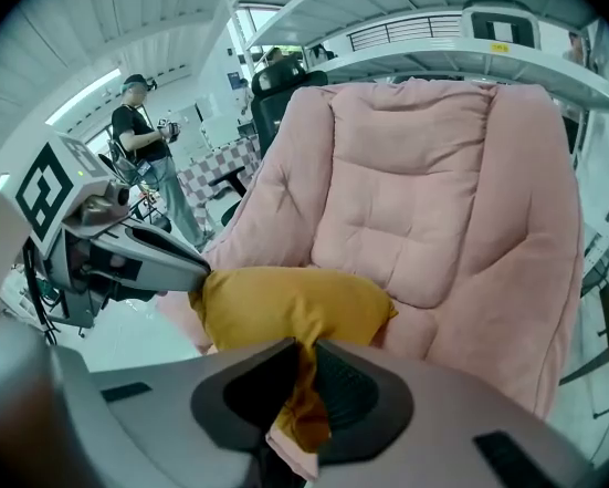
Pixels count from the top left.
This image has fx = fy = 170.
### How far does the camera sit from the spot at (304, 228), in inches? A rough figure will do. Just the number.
17

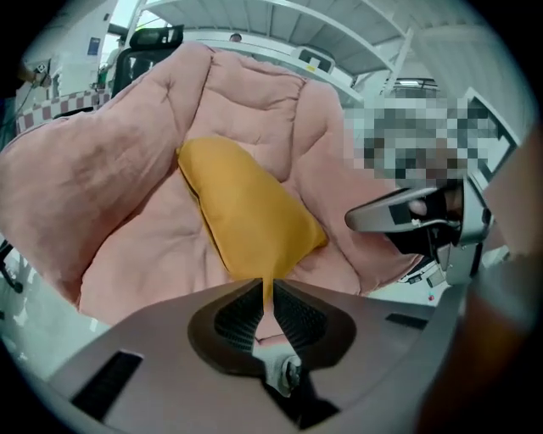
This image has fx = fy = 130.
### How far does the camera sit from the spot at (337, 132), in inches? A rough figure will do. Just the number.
13

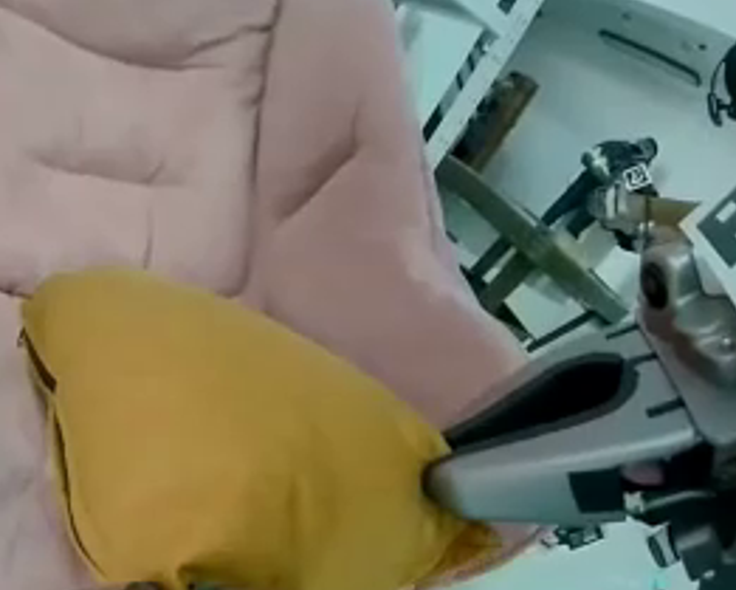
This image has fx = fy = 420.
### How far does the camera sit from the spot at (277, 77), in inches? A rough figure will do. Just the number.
21

